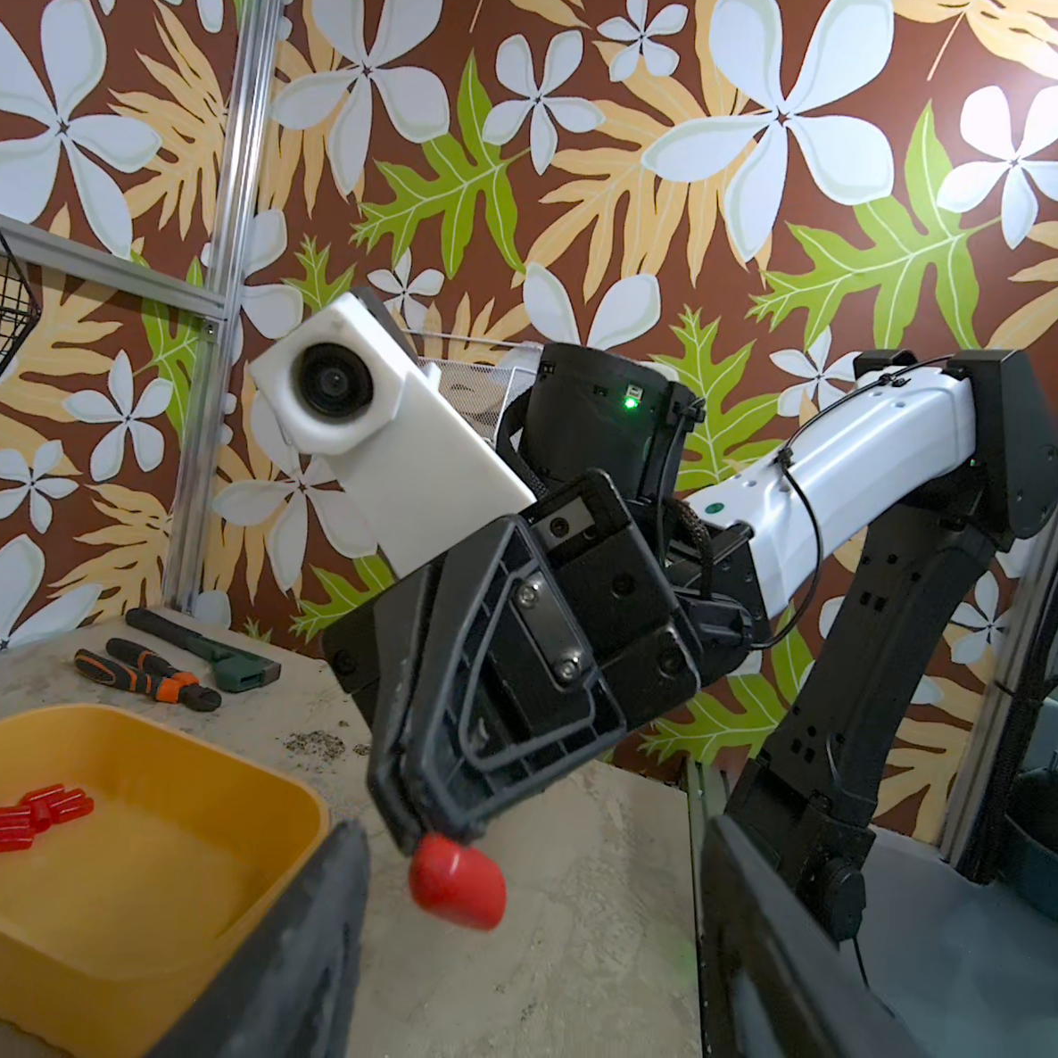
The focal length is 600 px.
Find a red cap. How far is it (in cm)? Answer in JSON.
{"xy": [458, 885], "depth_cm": 9.3}
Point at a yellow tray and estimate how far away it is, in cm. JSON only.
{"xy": [84, 933], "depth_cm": 35.0}
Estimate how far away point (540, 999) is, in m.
0.39
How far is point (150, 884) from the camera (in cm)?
39.2
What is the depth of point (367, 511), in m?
0.18
